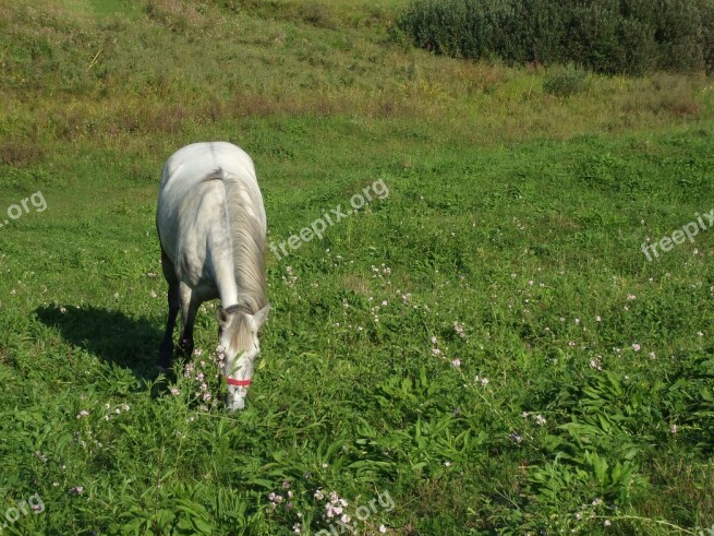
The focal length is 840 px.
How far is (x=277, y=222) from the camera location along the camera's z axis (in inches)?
553

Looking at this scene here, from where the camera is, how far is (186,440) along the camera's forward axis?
5586mm

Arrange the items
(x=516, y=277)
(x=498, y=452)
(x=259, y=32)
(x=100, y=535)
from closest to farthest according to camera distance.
(x=100, y=535), (x=498, y=452), (x=516, y=277), (x=259, y=32)

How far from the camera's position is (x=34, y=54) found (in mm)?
23078

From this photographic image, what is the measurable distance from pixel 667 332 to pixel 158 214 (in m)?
5.31

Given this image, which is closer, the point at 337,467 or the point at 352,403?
the point at 337,467

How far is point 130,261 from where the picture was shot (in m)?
11.8

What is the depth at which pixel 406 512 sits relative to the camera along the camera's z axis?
16.5ft

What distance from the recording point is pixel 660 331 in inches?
304

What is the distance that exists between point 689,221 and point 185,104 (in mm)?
13803

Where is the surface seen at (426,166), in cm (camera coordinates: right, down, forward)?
(143, -207, 1710)

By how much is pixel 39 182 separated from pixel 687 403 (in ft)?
48.5

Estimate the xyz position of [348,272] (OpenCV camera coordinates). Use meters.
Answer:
(-0.11, 0.06, 10.86)

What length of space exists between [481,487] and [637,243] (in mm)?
7111

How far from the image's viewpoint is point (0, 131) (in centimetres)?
1929

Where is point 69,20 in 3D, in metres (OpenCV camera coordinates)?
(-8.80, -7.57, 25.54)

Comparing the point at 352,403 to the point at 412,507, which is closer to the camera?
the point at 412,507

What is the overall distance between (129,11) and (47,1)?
9.26ft

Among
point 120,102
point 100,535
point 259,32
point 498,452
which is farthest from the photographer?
point 259,32

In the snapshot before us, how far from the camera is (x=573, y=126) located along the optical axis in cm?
2162

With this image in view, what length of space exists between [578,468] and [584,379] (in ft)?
4.12

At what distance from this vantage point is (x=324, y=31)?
102 ft

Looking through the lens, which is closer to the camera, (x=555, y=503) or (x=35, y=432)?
(x=555, y=503)
